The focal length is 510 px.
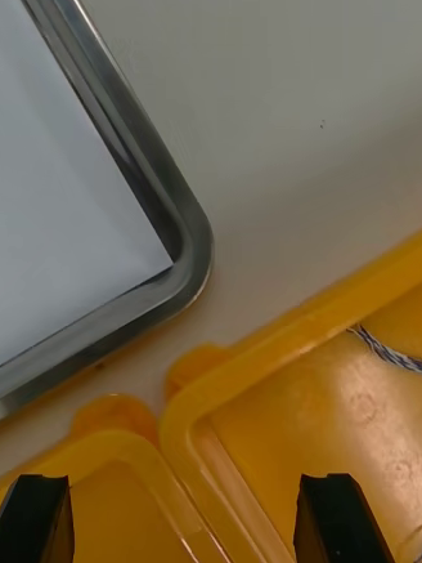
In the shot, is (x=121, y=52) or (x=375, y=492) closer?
(x=121, y=52)

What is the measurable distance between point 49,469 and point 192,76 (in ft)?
0.705

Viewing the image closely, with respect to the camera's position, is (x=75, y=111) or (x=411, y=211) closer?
(x=75, y=111)

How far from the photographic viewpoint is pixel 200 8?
0.893ft

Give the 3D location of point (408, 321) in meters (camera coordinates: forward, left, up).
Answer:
(0.320, -0.121, -0.024)

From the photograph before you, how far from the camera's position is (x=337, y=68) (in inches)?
11.41

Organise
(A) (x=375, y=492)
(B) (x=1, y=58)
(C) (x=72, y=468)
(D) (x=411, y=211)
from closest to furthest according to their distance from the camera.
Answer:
(C) (x=72, y=468) → (B) (x=1, y=58) → (D) (x=411, y=211) → (A) (x=375, y=492)

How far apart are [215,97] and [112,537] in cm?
26.8

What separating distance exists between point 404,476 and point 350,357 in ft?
0.287

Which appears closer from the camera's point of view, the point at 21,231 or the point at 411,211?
the point at 21,231

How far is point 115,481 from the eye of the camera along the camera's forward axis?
30.9 centimetres

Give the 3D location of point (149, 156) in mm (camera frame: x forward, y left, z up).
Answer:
(251, 31, 63)

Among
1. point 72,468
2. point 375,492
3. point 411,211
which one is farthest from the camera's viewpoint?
point 375,492

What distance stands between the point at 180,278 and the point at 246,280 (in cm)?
4.8

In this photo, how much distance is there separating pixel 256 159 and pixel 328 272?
0.081m

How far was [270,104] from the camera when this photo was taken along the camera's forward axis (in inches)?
11.32

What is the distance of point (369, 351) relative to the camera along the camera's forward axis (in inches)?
12.56

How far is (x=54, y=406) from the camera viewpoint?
0.973 ft

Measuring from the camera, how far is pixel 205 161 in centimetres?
28.7

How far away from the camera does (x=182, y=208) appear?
0.259m

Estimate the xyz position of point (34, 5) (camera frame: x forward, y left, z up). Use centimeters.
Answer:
(25.6, 9.5, 14.7)

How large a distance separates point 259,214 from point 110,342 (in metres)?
0.112

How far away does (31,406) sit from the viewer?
29.5 cm
